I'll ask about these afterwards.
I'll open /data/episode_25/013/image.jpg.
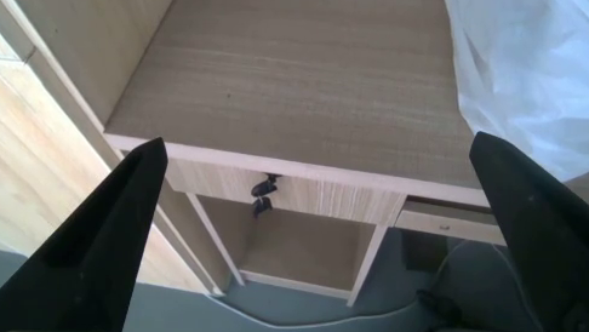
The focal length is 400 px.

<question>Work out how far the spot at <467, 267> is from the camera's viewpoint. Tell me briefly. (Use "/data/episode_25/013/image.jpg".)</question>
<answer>The spot at <467, 267> sits 1031 millimetres from the camera.</answer>
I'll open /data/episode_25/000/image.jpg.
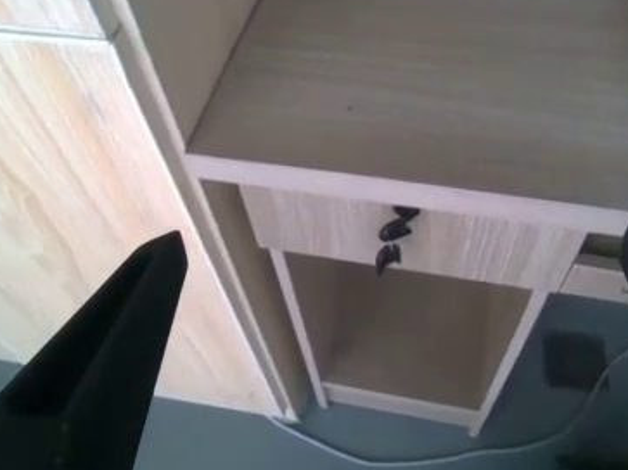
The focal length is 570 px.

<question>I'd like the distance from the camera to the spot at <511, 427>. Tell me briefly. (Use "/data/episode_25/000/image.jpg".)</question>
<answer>The spot at <511, 427> is at a depth of 979 millimetres.</answer>
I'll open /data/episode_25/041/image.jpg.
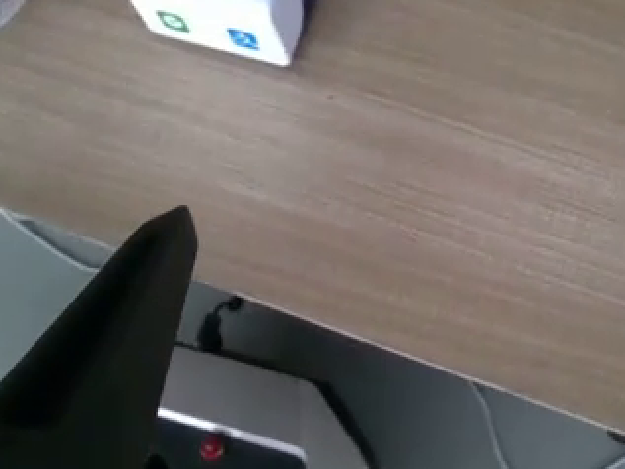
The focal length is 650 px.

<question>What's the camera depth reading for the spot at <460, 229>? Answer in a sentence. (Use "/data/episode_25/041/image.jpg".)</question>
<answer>The spot at <460, 229> appears at a camera distance of 360 millimetres.</answer>
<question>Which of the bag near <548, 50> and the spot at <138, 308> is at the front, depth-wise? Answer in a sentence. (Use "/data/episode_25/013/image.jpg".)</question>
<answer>Measured from the camera, the closer of the bag near <548, 50> and the spot at <138, 308> is the bag near <548, 50>.</answer>
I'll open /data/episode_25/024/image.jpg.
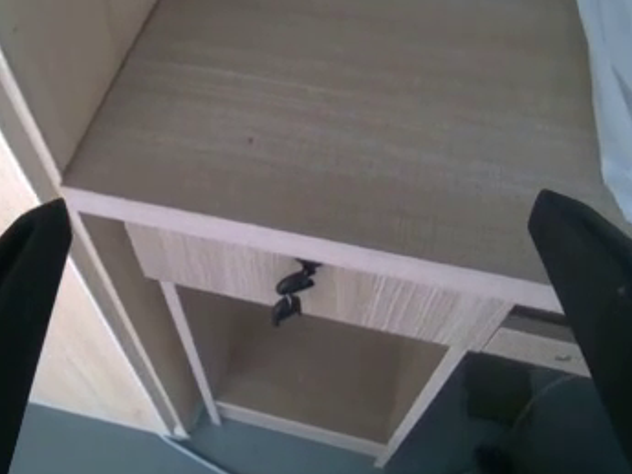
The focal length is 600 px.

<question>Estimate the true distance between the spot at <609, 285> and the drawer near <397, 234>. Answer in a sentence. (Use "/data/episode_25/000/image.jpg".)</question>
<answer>The vector from the spot at <609, 285> to the drawer near <397, 234> has a length of 204 millimetres.</answer>
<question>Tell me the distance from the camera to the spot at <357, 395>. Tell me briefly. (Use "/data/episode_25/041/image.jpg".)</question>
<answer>The depth of the spot at <357, 395> is 1071 millimetres.</answer>
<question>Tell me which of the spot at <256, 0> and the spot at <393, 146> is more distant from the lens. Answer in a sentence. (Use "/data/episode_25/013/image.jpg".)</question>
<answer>As for the spot at <256, 0> and the spot at <393, 146>, the farther away is the spot at <256, 0>.</answer>
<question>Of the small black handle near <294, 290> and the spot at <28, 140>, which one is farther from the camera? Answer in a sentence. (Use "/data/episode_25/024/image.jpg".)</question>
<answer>Of the pair the spot at <28, 140> and the small black handle near <294, 290>, the one farther out is the small black handle near <294, 290>.</answer>
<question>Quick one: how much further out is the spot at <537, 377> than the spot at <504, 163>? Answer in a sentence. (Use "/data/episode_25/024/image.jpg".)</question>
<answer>The spot at <537, 377> sits deeper in the scene than the spot at <504, 163>, by 672 millimetres.</answer>
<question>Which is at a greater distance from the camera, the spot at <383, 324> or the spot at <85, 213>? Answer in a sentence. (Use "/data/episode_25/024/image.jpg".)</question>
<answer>Of the spot at <383, 324> and the spot at <85, 213>, the one farther from the camera is the spot at <383, 324>.</answer>
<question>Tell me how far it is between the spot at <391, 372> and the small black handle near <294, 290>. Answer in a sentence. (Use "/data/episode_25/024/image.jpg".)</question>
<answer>Measured point to point, the spot at <391, 372> and the small black handle near <294, 290> are 572 millimetres apart.</answer>
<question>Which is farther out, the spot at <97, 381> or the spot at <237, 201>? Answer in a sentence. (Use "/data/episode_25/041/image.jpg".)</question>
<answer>Measured from the camera, the farther of the spot at <97, 381> and the spot at <237, 201> is the spot at <237, 201>.</answer>
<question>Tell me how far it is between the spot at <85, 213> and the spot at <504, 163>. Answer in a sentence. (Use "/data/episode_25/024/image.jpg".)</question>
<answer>The distance from the spot at <85, 213> to the spot at <504, 163> is 296 millimetres.</answer>
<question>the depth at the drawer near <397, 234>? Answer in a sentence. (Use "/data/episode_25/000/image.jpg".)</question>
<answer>Measured from the camera, the drawer near <397, 234> is 459 millimetres away.</answer>
